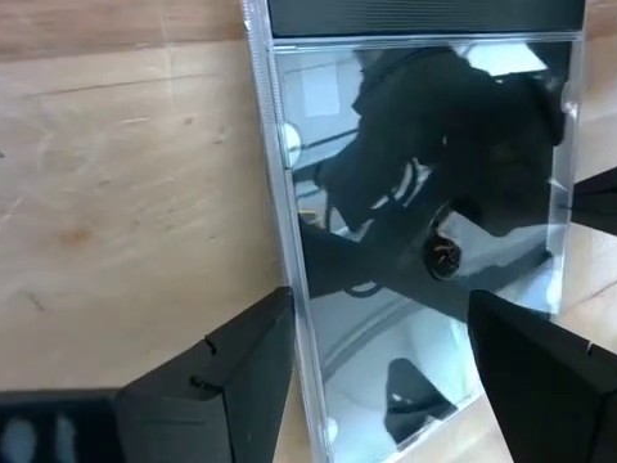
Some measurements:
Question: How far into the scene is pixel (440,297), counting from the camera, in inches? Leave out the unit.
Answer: 5.8

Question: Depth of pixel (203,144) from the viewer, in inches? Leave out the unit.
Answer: 4.1

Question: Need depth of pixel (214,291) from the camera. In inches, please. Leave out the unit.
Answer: 4.5

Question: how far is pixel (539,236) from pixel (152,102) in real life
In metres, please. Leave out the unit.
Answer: 0.153

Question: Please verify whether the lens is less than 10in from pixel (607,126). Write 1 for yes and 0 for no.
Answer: 1

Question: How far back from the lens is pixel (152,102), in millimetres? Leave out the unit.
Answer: 96

